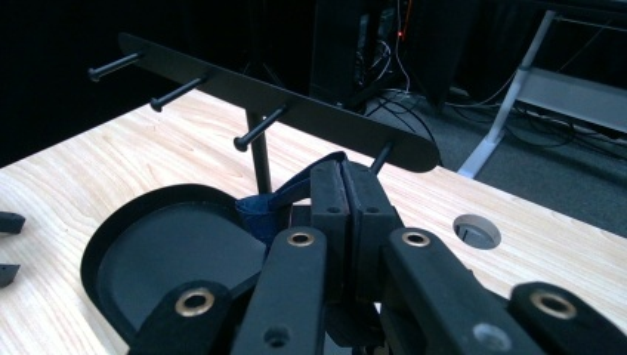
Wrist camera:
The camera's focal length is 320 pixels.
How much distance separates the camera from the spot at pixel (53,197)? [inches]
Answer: 15.5
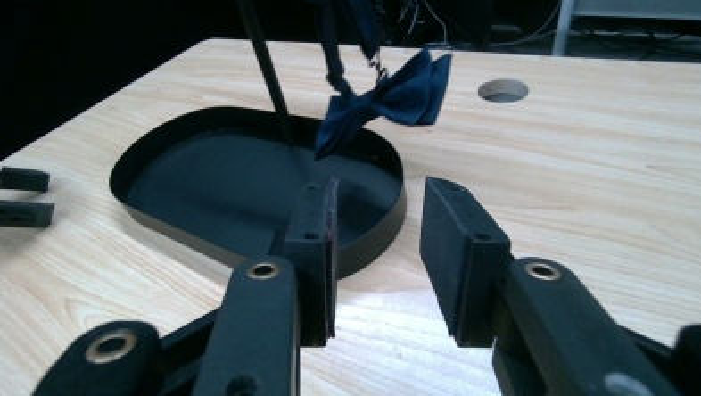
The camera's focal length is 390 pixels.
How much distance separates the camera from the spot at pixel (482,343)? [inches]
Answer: 3.2
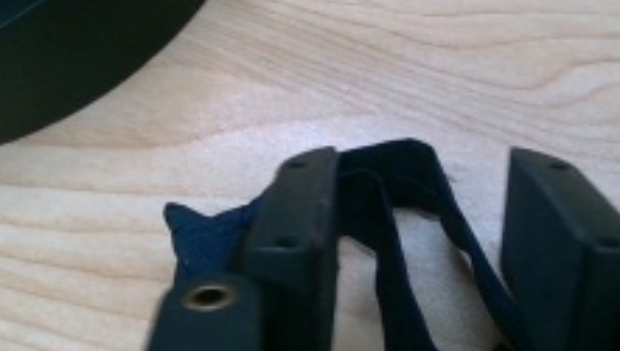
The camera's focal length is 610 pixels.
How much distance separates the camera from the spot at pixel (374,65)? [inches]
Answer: 5.6
